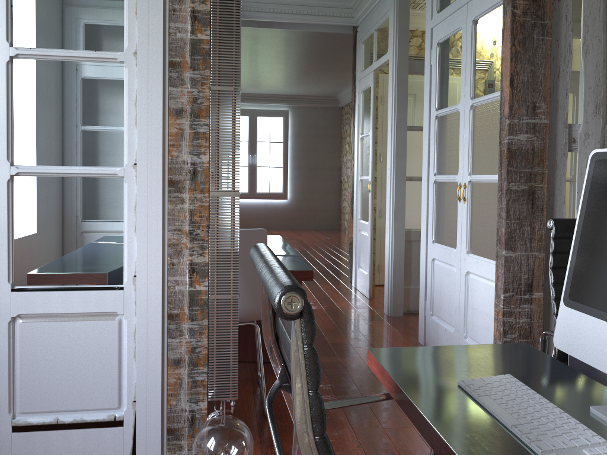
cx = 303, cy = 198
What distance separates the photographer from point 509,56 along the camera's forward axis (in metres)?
2.08

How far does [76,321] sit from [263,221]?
9772mm

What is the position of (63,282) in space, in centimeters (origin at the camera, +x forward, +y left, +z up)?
(198, 90, -32)

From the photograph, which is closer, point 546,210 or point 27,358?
point 27,358

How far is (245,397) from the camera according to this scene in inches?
108

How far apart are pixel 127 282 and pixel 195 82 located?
0.81m

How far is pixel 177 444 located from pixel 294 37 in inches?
226

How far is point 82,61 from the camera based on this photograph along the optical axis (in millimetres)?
1959

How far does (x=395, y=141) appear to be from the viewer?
14.4 feet

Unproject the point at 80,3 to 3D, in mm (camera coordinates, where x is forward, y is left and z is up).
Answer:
(1949, 829, 724)

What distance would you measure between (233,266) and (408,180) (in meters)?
2.79

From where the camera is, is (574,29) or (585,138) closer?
(585,138)

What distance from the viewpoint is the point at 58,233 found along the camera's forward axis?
6.46ft

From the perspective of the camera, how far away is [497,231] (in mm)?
2154

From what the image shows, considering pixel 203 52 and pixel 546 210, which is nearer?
pixel 203 52

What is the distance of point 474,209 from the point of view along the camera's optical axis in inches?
117

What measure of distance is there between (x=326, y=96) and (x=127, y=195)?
1003cm

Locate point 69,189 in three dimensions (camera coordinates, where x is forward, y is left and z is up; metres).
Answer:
(1.97, 0.88, 0.03)

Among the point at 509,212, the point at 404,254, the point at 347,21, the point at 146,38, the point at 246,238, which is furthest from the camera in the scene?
the point at 347,21

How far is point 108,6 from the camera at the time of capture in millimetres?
1965

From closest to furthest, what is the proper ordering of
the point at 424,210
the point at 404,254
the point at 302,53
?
the point at 424,210, the point at 404,254, the point at 302,53

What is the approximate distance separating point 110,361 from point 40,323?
295 mm

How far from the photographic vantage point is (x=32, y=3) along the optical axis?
6.31 feet
